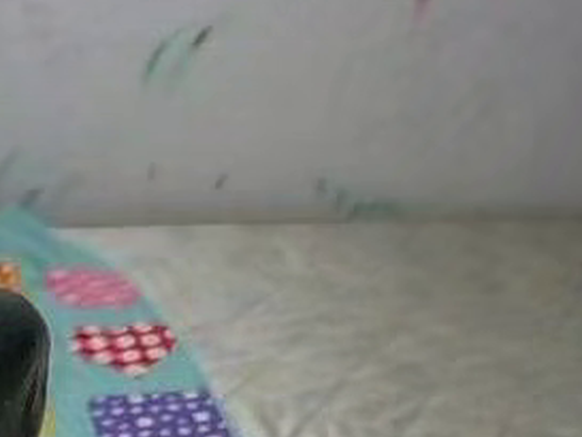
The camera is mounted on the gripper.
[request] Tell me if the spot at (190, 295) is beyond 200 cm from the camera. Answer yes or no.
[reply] No.
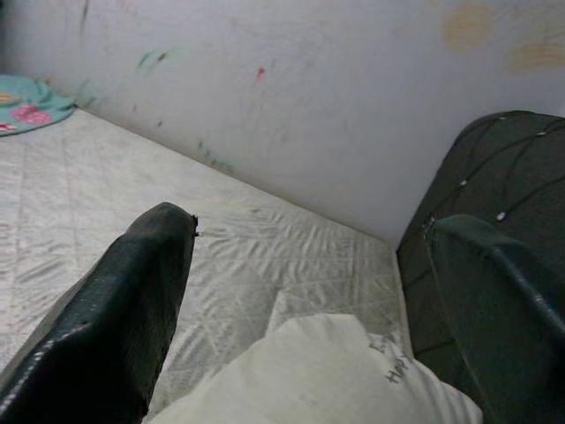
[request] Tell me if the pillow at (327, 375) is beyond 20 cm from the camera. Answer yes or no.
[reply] Yes.
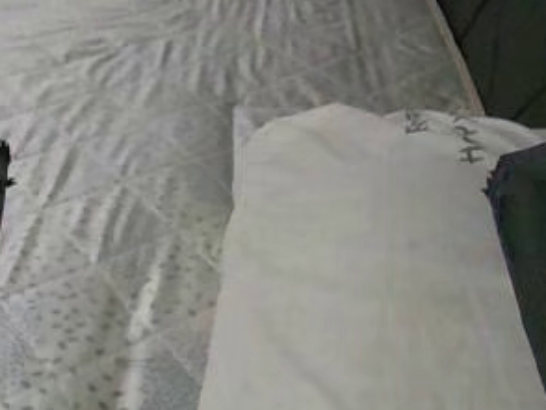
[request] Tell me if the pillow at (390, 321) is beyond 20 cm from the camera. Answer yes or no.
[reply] Yes.
